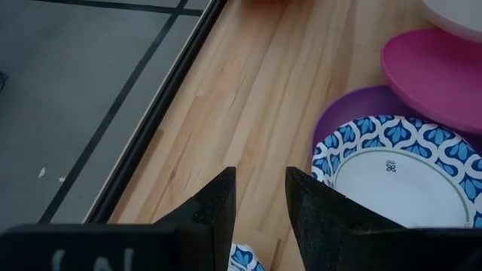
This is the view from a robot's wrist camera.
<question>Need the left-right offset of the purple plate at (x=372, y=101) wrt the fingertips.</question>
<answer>Right: 0.167 m.</answer>
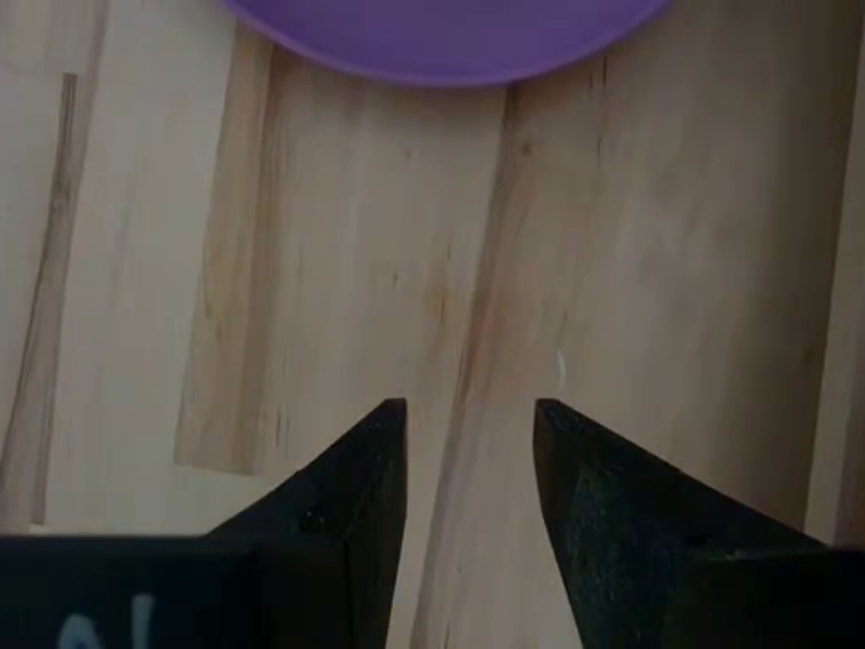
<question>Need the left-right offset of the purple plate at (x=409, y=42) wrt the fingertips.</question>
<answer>Left: 0.016 m.</answer>
